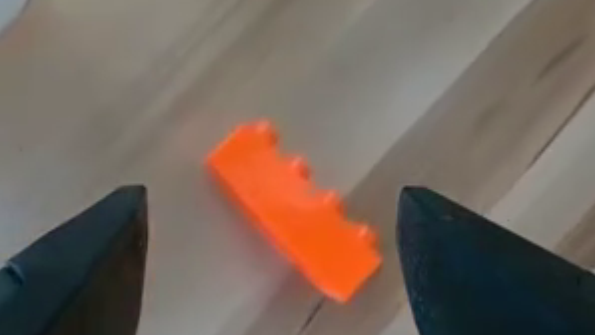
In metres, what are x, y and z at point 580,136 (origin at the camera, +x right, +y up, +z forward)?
(0.110, 0.013, 0.267)

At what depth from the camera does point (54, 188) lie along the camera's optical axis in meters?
0.230

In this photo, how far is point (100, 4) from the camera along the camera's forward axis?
0.236 m

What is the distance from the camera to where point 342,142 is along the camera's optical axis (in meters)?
0.250

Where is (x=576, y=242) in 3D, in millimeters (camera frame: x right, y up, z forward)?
(105, -28, 263)

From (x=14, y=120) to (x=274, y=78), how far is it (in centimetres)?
9.8

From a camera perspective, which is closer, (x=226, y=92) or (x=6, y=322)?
(x=6, y=322)

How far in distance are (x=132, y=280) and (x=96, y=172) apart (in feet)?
0.491

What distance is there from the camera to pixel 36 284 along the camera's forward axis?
0.225 feet

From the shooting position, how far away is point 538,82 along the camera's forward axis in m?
0.265

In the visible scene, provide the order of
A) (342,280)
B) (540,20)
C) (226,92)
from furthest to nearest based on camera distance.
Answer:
1. (540,20)
2. (226,92)
3. (342,280)

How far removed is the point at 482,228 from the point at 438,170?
0.164 meters

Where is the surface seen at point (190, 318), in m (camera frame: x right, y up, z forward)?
(-0.039, -0.054, 0.236)

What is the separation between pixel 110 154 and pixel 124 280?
0.506ft

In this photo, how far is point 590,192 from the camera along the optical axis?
0.872 feet

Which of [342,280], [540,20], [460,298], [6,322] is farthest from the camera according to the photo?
[540,20]

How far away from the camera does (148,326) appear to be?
0.234 meters

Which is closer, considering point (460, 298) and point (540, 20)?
point (460, 298)

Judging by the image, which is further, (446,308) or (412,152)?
(412,152)

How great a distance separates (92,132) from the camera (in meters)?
0.234

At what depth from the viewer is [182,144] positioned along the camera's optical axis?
9.42 inches

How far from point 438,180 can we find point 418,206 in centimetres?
15.6

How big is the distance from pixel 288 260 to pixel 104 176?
0.074m
